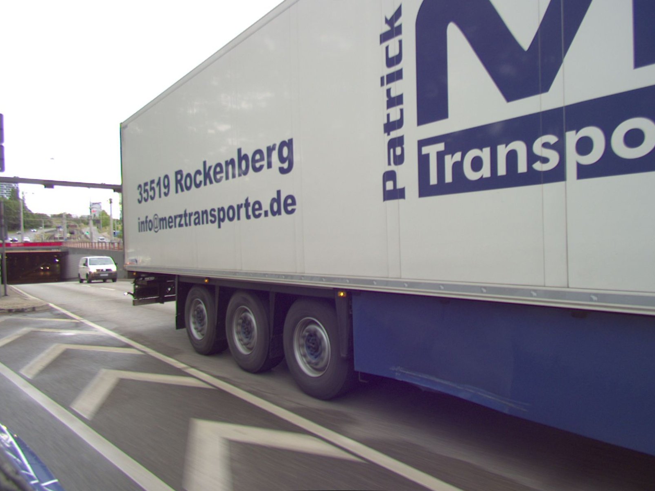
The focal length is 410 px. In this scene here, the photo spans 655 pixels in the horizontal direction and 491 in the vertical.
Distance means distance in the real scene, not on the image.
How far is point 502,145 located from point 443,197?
52 cm

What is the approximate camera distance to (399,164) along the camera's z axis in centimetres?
314

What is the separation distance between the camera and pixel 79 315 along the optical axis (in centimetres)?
1041

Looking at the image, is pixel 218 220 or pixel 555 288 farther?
pixel 218 220

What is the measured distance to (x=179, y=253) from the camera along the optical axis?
628 centimetres

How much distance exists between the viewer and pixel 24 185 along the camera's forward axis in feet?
72.4

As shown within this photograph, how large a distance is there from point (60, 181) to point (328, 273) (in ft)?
80.2

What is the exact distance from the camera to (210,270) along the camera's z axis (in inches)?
216

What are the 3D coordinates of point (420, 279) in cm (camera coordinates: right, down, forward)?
(67, 24, 290)

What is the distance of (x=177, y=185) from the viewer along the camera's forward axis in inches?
246

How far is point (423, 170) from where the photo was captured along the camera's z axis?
2.99 metres

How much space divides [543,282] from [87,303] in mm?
14333

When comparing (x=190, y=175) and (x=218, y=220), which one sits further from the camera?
(x=190, y=175)

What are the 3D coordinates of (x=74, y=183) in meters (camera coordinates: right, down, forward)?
(-14.16, -3.36, 23.38)

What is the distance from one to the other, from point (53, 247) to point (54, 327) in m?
79.5

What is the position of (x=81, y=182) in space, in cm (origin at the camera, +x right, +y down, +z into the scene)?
(-1394, -346, 2362)

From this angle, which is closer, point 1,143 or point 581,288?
point 581,288

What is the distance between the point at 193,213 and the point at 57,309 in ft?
28.6

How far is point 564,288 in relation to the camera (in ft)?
7.37

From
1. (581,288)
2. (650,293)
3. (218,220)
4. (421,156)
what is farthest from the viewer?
(218,220)

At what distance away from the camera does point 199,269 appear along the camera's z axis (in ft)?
18.7

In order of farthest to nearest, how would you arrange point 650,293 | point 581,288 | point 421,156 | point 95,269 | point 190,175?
point 95,269 > point 190,175 > point 421,156 > point 581,288 > point 650,293

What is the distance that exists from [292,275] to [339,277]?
69 cm
